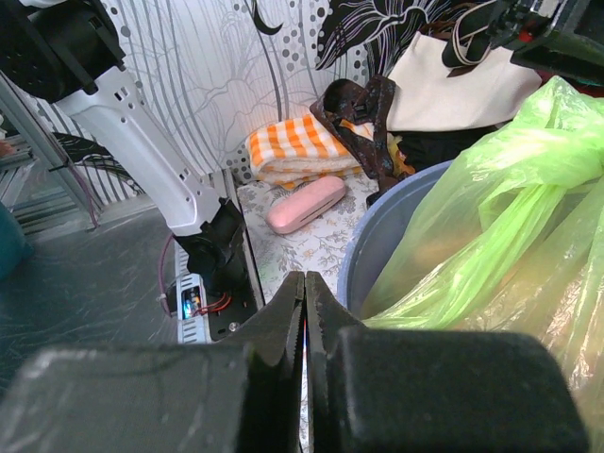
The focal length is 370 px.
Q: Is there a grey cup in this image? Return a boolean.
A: false
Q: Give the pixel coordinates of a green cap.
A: No green cap in view, so I can't say.
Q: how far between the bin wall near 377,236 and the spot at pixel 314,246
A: around 311 mm
